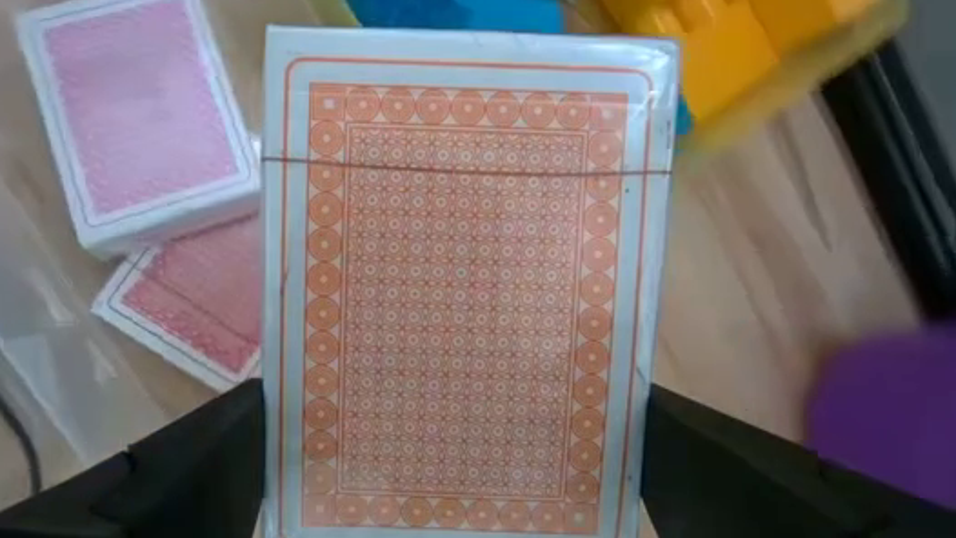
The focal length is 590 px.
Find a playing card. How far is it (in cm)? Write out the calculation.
Pixel: (466, 148)
Edge pixels: (266, 296), (655, 308)
Apparent size = √((655 - 266)² + (308 - 296)²) = 389 px
Physical size ≈ 6.4 cm
Distance from the camera = focal length · physical size / apparent size = 590 · 6.4 / 389 = 9.7 cm
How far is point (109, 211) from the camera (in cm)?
20.3
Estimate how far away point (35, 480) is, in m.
0.230
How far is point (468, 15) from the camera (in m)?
0.217
